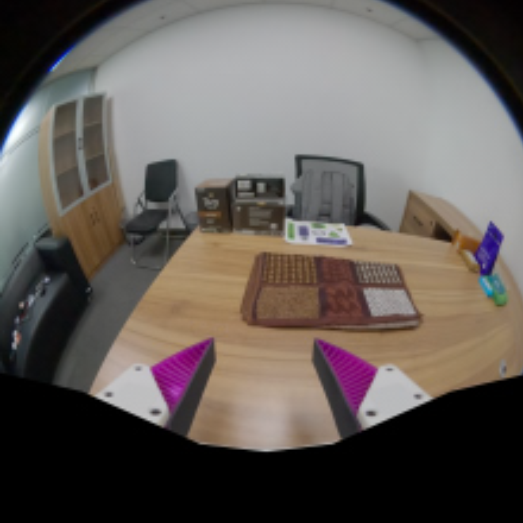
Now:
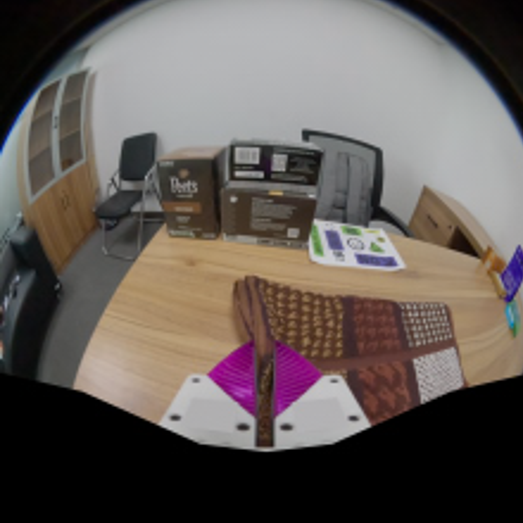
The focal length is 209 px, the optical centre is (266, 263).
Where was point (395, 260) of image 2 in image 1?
[346, 240]
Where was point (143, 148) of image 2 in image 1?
[166, 173]
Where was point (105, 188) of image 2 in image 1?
[132, 208]
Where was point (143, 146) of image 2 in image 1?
[166, 171]
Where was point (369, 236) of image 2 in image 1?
[331, 228]
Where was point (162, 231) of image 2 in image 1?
[197, 229]
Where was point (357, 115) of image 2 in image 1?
[347, 134]
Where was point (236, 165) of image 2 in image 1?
[239, 190]
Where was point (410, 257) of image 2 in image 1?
[361, 239]
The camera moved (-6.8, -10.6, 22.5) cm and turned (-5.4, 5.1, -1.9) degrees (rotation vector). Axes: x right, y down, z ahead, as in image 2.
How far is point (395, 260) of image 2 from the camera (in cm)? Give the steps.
Match in image 1: (346, 240)
Lens distortion: too large to triangulate
Depth by eye ≈ 35.0 cm
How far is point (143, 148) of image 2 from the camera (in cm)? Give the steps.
Match in image 1: (166, 173)
Lens distortion: too large to triangulate
Depth by eye ≈ 116.5 cm
